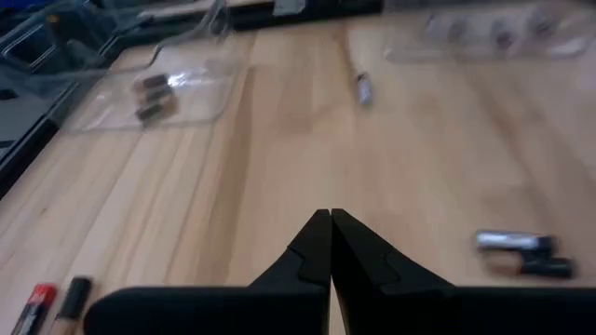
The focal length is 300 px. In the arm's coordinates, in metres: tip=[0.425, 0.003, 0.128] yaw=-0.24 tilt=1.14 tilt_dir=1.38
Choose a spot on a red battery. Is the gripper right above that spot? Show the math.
Red battery: at (35, 308)
Going straight down, the gripper lands at: (339, 331)
Gap right in the image ≈ -0.224 m
Gap up in the image ≈ 0.021 m
Image right, in the arm's axes = (cos(yaw), sin(yaw)) = (cos(-0.24), sin(-0.24)) = (0.971, -0.238)
Image up, in the arm's axes = (-sin(yaw), cos(yaw)) = (0.238, 0.971)
Move = gap right × image right + gap up × image up = -0.224 × (0.971, -0.238) + 0.021 × (0.238, 0.971) = (-0.213, 0.074) m
New position = tip + move = (0.425, 0.003) + (-0.213, 0.074) = (0.212, 0.077) m
Distance to move = √((-0.213)² + 0.074²) = 0.225 m
Lined up (within 0.02 m)? 0.225 ≥ 0.02, so no
